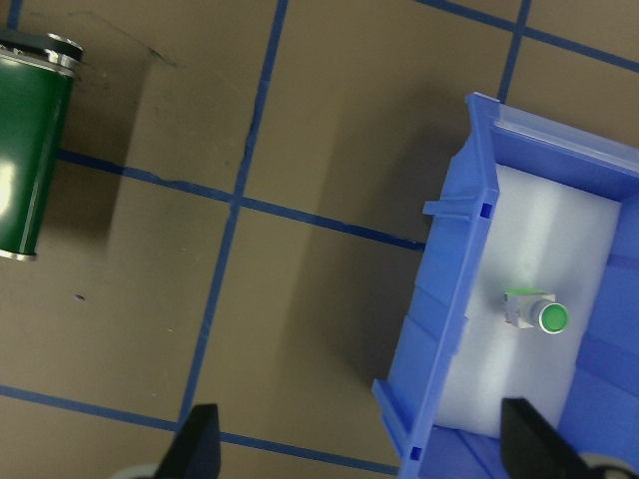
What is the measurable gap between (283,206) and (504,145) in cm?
21.8

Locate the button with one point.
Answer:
[539,313]

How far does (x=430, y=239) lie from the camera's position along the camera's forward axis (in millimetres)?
454

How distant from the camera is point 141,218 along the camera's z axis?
0.45 m

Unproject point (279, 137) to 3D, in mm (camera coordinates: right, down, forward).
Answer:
(-44, -101, 458)

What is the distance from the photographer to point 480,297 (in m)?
0.47

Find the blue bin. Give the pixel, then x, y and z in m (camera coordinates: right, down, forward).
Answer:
(448, 328), at (0.095, 0.068, 0.350)

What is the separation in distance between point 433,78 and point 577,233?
21.7 cm

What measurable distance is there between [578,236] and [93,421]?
0.53m

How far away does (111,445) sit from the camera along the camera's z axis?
0.47 metres

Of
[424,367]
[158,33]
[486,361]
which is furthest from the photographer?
[486,361]

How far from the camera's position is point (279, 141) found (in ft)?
1.50

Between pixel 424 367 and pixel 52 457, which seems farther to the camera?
pixel 52 457

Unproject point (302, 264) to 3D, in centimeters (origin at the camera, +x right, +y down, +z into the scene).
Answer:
(-2.2, 2.7, 47.0)

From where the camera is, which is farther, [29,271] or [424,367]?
[29,271]

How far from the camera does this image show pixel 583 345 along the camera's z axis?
1.592ft

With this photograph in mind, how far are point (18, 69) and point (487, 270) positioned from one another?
0.46 m

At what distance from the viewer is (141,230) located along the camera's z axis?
454 millimetres

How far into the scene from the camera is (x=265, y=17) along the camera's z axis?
0.45 metres
